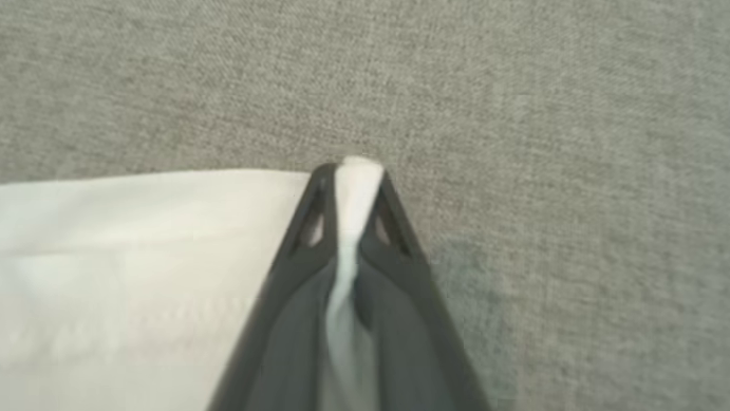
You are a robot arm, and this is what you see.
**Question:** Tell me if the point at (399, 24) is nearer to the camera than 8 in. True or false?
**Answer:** true

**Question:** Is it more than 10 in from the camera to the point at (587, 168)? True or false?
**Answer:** false

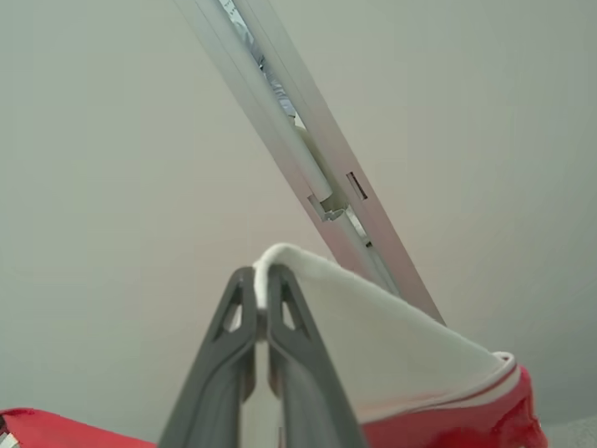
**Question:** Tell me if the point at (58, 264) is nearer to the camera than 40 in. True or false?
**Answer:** true

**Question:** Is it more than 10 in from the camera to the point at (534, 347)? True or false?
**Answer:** true

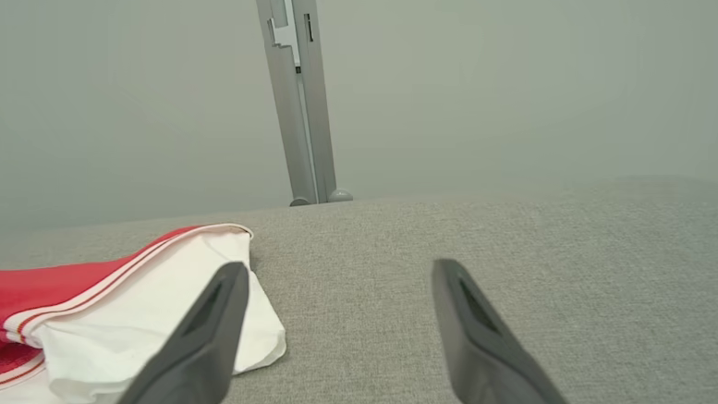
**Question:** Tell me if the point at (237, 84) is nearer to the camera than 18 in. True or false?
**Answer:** false

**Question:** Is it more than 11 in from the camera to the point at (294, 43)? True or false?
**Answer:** true

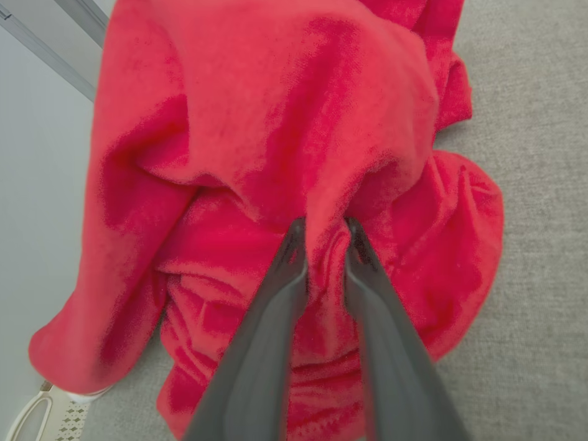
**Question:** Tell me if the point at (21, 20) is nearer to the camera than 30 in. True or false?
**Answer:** true

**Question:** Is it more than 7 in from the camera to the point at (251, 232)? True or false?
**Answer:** false

